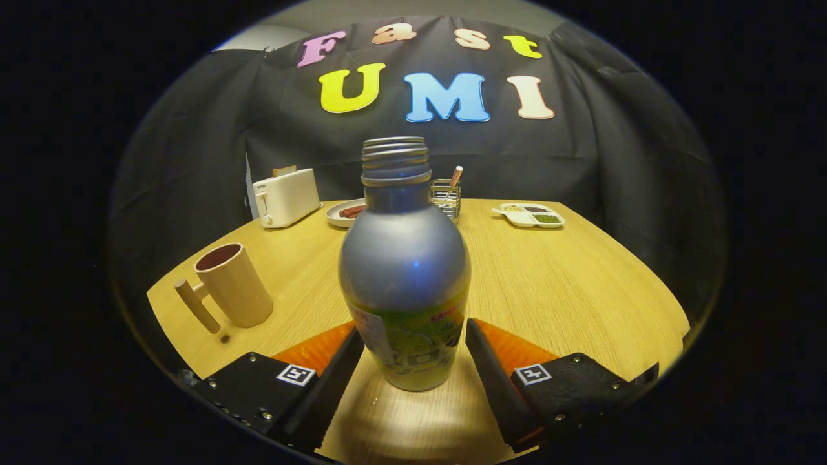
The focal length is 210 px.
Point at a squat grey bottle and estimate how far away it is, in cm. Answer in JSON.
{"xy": [403, 259], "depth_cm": 7.5}
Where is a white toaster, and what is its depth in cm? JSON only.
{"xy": [285, 192], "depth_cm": 52.3}
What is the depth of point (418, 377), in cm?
10.8
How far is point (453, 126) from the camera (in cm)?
65.3
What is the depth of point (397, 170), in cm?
7.4
